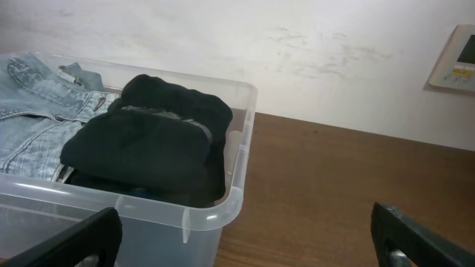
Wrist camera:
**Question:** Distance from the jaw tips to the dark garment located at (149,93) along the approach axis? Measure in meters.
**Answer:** 0.185 m

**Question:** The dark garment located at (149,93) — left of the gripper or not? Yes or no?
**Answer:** yes

